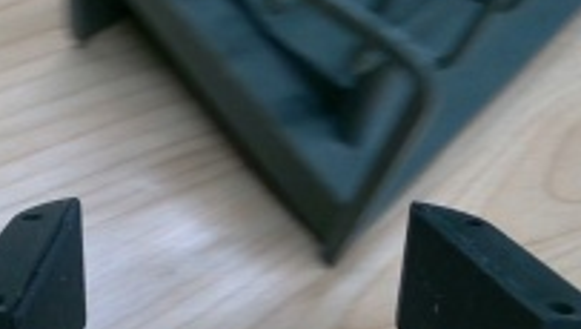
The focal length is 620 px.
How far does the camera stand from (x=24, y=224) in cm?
8.2

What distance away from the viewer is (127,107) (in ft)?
0.521

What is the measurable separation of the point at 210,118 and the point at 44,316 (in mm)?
96

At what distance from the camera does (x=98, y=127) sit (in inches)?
6.01

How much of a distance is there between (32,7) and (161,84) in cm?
4.6

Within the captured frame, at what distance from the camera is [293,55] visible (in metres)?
0.140

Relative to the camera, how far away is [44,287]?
7.2cm

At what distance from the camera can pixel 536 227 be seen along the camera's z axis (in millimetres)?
169

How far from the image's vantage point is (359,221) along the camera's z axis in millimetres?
135

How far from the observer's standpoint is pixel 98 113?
0.155 meters

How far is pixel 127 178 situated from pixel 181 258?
0.025 m

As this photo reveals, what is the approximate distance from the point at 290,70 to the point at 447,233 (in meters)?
0.062

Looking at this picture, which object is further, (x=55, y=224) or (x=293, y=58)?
(x=293, y=58)

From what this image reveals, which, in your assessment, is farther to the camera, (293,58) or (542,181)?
(542,181)

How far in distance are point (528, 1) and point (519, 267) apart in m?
0.137

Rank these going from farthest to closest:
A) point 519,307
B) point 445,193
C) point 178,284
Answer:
point 445,193, point 178,284, point 519,307

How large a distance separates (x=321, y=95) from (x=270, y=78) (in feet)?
0.040

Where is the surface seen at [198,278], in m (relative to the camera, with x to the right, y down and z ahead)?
(-0.021, 0.025, 0.135)

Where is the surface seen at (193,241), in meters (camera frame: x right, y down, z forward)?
(-0.023, 0.018, 0.140)

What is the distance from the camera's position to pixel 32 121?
0.148 metres

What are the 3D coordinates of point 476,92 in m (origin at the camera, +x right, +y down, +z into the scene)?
(0.048, -0.018, 0.177)

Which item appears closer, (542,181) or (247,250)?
(247,250)

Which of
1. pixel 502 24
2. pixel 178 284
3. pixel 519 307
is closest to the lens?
pixel 519 307
